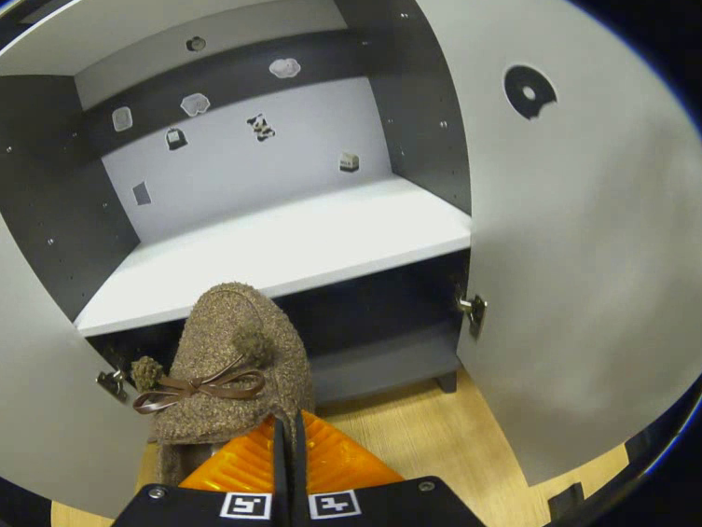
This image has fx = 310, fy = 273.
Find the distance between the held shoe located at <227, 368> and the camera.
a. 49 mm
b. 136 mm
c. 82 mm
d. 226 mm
b
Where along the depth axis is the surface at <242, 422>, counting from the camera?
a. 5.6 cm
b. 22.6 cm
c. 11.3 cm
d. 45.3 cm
c
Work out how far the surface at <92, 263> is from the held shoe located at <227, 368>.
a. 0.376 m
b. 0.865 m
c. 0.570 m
a
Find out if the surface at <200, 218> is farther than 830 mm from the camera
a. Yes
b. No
b
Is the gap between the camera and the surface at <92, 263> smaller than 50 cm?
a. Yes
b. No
a
